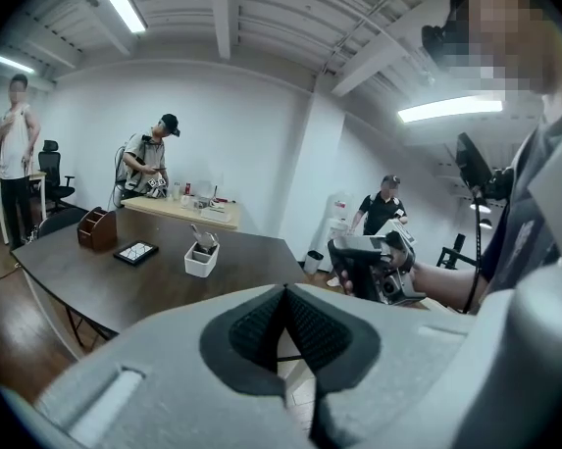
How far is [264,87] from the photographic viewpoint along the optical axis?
1629mm

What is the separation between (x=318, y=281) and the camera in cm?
210.6

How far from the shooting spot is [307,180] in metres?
1.978

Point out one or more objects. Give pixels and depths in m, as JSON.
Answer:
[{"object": "container", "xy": [201, 258], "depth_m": 0.529}]

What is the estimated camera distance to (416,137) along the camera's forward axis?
2012mm

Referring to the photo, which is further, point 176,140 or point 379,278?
point 176,140

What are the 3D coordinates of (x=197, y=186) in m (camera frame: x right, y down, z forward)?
(-1.127, -0.497, 1.816)

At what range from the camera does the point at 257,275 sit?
601mm

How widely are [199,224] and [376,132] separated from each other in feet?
10.204

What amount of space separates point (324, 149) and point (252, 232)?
163.4 centimetres

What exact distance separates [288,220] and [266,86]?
1999mm

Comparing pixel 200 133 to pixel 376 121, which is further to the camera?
pixel 376 121

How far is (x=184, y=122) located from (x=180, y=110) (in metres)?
0.197

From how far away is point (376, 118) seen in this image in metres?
2.026

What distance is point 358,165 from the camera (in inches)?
91.50

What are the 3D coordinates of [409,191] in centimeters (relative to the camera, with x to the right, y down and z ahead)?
(309.6, -75.6, 281.0)

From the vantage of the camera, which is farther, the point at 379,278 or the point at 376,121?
the point at 376,121

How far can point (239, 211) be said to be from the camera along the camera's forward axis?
169.4 centimetres
